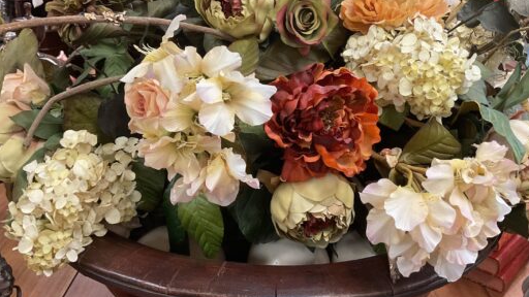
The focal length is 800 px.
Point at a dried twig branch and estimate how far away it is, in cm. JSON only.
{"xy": [95, 19], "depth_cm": 90.4}
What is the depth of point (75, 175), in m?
0.938
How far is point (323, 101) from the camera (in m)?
0.909
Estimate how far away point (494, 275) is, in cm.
132.9
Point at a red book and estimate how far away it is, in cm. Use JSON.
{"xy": [502, 275], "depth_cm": 132.2}
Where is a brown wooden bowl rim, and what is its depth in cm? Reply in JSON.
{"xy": [250, 279], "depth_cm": 89.5}
